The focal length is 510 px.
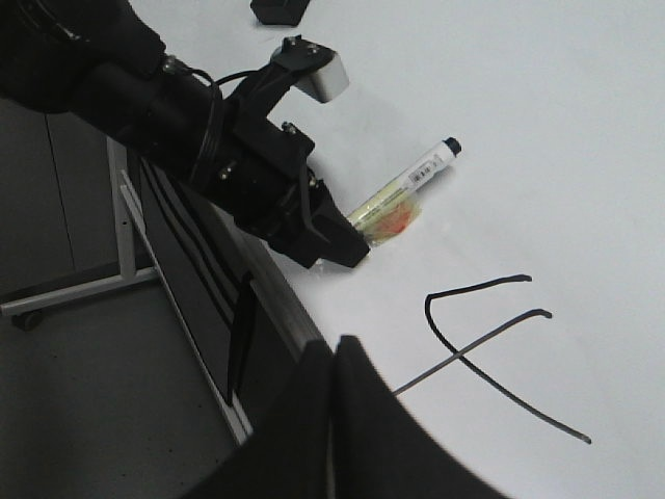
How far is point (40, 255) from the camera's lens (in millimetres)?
1209

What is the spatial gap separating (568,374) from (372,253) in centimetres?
15.2

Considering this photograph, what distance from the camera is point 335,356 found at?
10.2 centimetres

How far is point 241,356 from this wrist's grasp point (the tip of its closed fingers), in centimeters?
58.0

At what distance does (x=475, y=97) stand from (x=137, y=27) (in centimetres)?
24.3

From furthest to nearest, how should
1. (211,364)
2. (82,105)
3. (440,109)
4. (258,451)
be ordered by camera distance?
1. (211,364)
2. (440,109)
3. (82,105)
4. (258,451)

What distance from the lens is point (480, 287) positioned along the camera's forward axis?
336mm

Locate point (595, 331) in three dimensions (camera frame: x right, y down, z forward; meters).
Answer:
(0.150, 0.054, 0.298)

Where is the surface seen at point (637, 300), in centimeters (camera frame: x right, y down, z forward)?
(17.2, 3.5, 29.3)

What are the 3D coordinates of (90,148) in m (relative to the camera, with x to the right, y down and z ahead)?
(-0.499, -0.184, 1.041)

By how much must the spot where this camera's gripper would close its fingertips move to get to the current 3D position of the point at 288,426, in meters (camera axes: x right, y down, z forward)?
(-0.008, -0.004, -0.040)

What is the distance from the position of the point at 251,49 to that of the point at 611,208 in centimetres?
37.6

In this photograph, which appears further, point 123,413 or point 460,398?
point 123,413

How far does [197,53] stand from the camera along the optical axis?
0.564 meters

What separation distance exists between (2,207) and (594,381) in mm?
1156

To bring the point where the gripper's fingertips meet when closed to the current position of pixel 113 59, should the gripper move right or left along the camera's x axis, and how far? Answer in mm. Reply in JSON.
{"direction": "left", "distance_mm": 108}

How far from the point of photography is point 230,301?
624mm

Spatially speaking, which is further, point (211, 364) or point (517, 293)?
point (211, 364)

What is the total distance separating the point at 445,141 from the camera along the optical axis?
36.9 centimetres

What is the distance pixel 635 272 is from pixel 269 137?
22.8 centimetres

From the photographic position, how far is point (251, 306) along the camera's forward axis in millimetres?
599

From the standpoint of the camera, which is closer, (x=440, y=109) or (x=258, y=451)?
(x=258, y=451)

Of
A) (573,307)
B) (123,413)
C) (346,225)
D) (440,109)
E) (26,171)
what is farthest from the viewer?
(123,413)

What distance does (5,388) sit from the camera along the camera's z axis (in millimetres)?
1173

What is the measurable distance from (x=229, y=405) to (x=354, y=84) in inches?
20.02

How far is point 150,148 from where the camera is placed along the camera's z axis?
279 millimetres

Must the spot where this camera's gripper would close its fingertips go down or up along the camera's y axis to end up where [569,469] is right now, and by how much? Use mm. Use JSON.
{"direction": "down", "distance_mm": 94}
